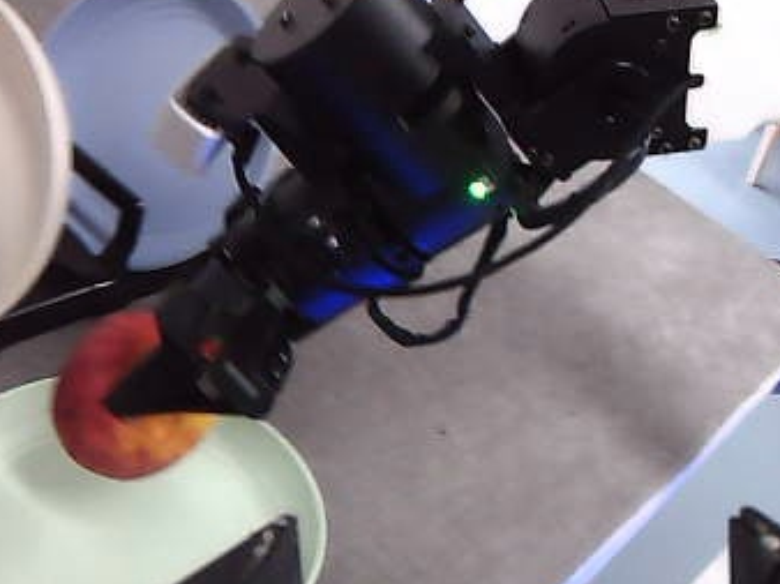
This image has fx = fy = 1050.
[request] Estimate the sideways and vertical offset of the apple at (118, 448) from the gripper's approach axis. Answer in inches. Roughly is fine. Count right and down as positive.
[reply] [-7, 6]
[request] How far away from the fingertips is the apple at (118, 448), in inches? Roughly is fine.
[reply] 16
